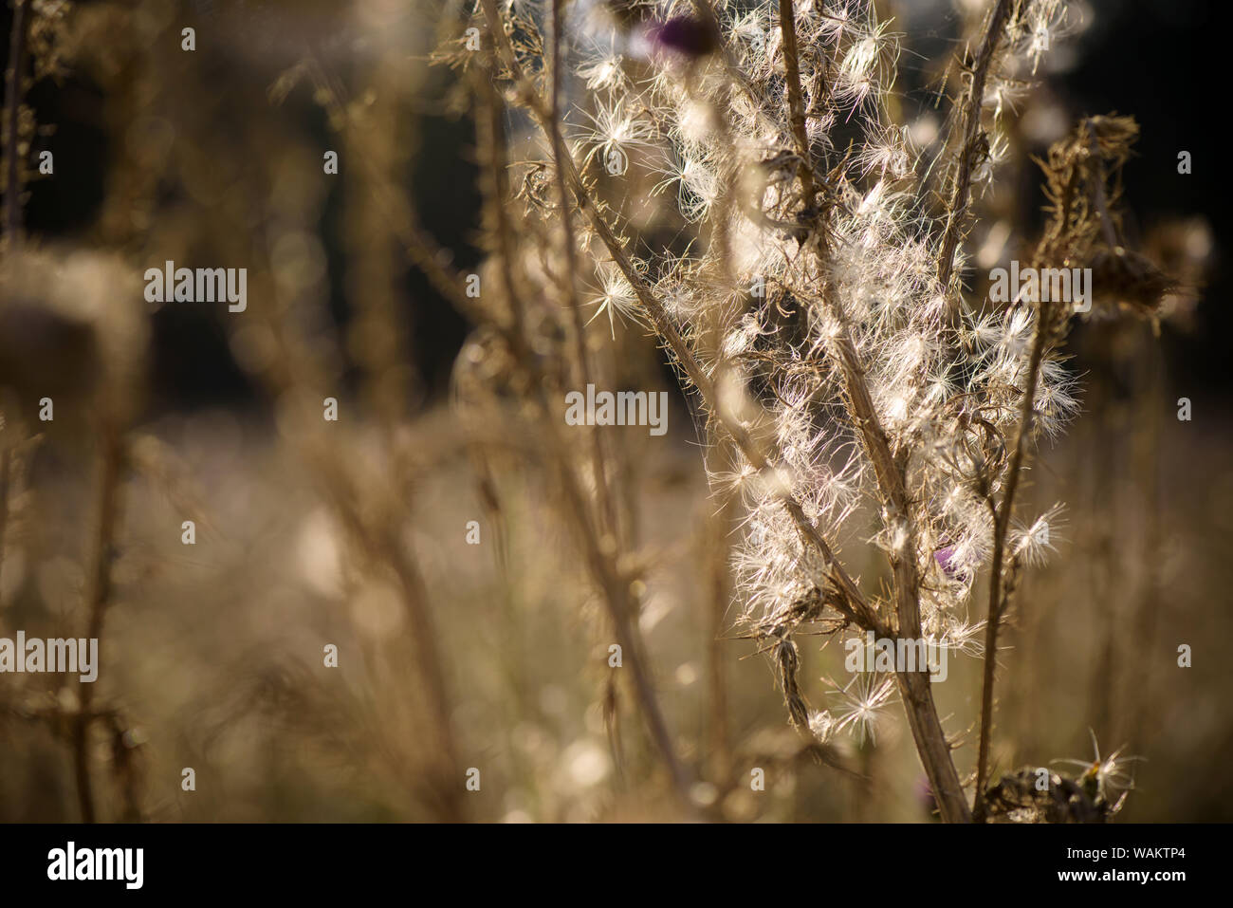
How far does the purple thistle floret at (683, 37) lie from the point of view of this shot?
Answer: 25.9cm
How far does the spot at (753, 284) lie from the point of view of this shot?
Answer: 27.6cm
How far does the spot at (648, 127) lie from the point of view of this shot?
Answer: 29.8cm
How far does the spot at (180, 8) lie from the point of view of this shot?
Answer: 33.4cm
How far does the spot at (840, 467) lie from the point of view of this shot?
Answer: 29.7cm
